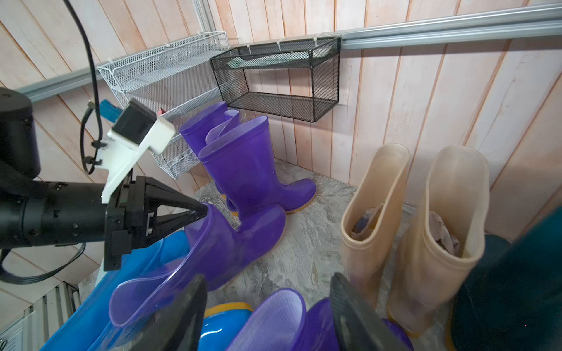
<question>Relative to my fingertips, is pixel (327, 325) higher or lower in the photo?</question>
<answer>Pixel (327, 325) is lower in the photo.</answer>
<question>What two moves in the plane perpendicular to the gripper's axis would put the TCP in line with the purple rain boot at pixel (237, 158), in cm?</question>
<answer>Aligning the claw with the purple rain boot at pixel (237, 158) in the gripper's own frame takes 7.2 cm to the left and 7.3 cm down.</answer>
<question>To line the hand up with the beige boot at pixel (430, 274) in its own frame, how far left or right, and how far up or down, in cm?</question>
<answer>To line the gripper up with the beige boot at pixel (430, 274) in its own frame, it should move 16.7 cm to the right and 9.2 cm down.</answer>
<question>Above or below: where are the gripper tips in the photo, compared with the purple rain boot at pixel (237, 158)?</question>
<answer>The gripper tips appear below the purple rain boot at pixel (237, 158) in the photo.</answer>
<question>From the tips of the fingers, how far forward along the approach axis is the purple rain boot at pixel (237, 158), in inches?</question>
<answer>The purple rain boot at pixel (237, 158) is 12.7 in ahead.</answer>
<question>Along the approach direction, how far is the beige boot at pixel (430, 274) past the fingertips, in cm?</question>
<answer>Close to 7.8 cm.</answer>
